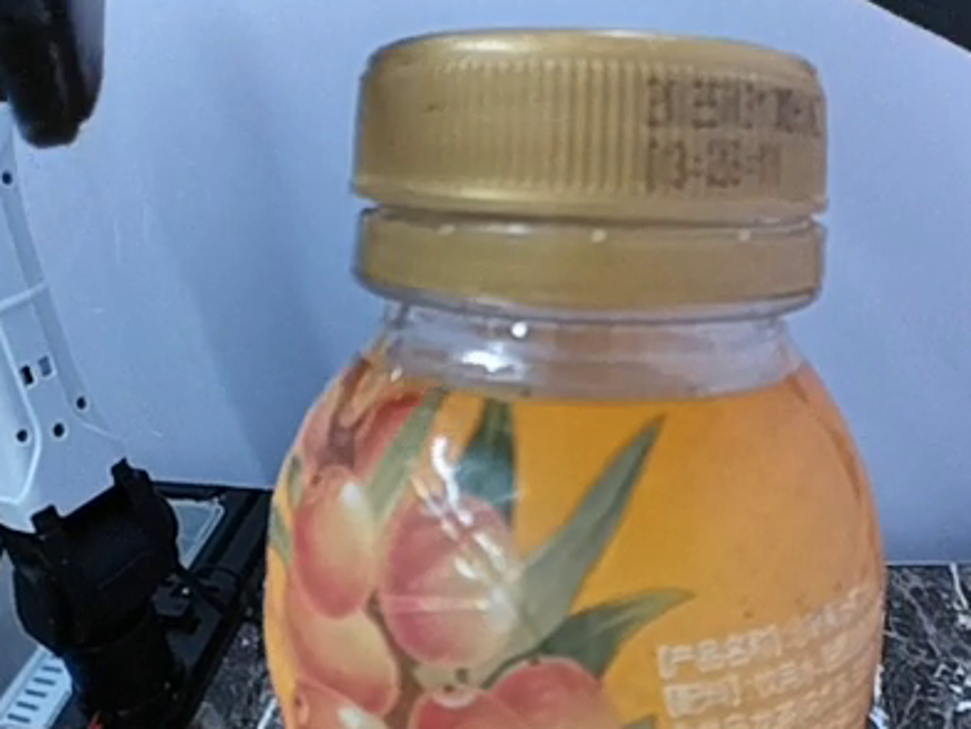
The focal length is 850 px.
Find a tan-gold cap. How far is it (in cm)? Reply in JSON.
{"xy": [546, 169], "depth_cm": 5.6}
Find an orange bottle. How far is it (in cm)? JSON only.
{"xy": [578, 566], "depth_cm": 5.6}
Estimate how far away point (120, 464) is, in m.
0.372
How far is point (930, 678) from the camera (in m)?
0.455
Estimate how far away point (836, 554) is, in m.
0.065
